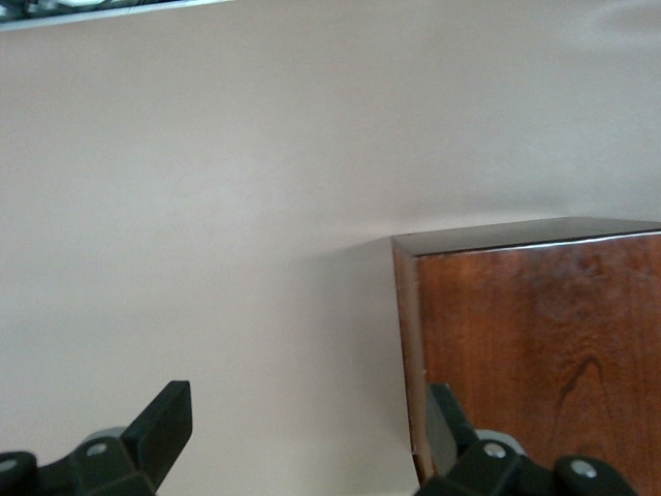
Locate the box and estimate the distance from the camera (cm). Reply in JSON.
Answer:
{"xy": [536, 341], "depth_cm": 38.1}

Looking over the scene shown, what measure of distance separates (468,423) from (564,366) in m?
0.326

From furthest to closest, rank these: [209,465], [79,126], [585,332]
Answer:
[209,465] > [79,126] > [585,332]

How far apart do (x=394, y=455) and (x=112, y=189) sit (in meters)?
0.597

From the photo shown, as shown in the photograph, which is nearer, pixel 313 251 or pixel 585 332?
pixel 585 332

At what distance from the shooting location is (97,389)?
2.086 feet

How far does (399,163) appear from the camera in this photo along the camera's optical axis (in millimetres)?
578

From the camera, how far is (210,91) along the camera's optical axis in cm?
57.7

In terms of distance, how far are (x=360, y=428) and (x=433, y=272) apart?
1.181ft

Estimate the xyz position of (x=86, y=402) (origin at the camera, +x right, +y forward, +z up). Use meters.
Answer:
(-0.399, 0.639, -0.242)

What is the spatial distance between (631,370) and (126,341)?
25.96 inches

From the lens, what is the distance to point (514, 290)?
1.235ft

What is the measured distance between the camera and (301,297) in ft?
1.988

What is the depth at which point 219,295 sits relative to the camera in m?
0.611

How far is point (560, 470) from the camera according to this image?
9.5cm

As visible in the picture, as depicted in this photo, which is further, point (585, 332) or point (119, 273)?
point (119, 273)

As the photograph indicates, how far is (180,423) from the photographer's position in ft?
0.463

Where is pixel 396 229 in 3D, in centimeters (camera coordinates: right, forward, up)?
(9.1, 58.8, 3.3)
